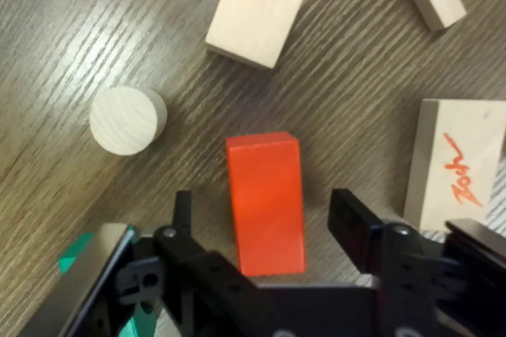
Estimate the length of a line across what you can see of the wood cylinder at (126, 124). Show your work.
Real span ≈ 2.9 cm
Edge pixels: (123, 156), (131, 86)
Span in pixels = √((131 - 123)² + (156 - 86)²) = 70 px
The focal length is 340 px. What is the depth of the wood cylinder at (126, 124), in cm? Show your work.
Distance from the camera = focal length × real span / span in pixels = 340 × 2.9 / 70 = 14.1 cm
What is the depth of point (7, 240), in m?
0.191
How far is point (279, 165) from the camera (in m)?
0.139
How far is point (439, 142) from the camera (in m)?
0.151
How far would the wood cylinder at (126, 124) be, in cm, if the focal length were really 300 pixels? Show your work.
Distance from the camera = focal length × real span / span in pixels = 300 × 2.9 / 70 = 12.4 cm
